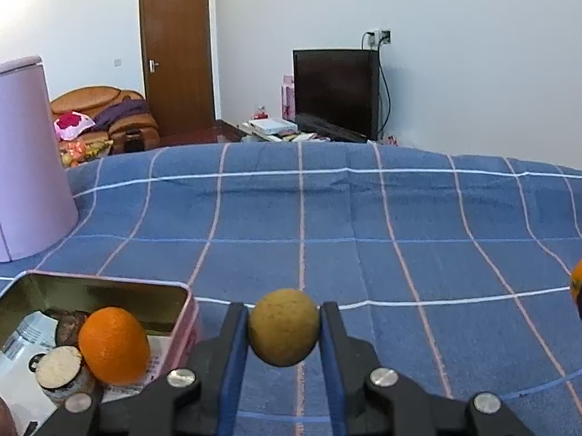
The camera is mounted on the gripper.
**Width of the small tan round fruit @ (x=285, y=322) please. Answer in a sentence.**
From the image, the width of the small tan round fruit @ (x=285, y=322) is estimated at 0.023 m.

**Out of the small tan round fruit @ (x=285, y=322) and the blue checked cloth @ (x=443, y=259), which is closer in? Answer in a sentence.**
Of the small tan round fruit @ (x=285, y=322) and the blue checked cloth @ (x=443, y=259), nearest the camera position is the small tan round fruit.

